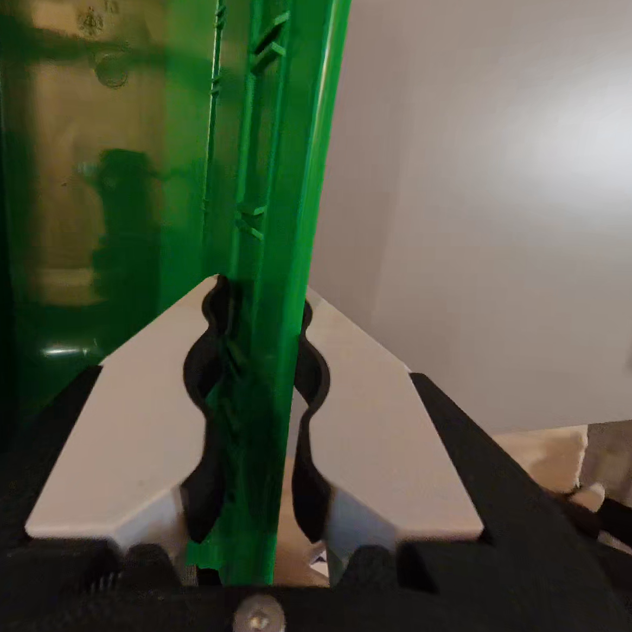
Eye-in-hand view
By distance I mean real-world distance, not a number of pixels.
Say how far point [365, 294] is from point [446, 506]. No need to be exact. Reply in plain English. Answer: A string stretched from point [365, 294] to point [446, 506] would measure 23 cm.
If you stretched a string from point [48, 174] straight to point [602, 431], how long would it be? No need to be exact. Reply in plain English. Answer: Taking depth into account, point [48, 174] and point [602, 431] are 191 cm apart.
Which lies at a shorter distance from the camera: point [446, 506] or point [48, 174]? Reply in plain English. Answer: Of point [446, 506] and point [48, 174], the shallower in depth is point [446, 506].
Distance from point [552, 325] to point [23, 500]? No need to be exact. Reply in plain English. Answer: The distance of point [23, 500] from point [552, 325] is about 38 cm.
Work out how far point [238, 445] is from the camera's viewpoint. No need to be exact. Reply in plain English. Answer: Seen from the camera, point [238, 445] lies at a depth of 14 cm.
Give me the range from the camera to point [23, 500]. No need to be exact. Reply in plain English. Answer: The z-distance from the camera to point [23, 500] is 6 cm.
